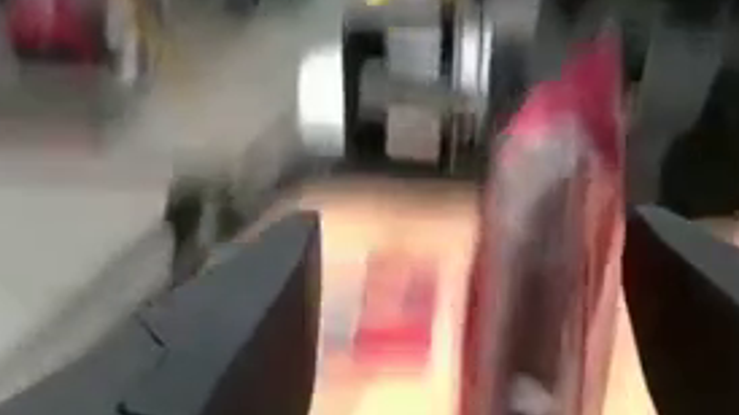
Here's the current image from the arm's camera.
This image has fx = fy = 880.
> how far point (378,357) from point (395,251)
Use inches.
Close to 5 inches.
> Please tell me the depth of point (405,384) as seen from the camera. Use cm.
That's 52 centimeters.
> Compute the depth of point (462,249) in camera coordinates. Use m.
Somewhere near 0.66 meters.
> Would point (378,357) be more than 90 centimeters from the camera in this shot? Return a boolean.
false
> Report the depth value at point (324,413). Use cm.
51 centimeters from the camera.
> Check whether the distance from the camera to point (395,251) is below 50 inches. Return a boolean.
true
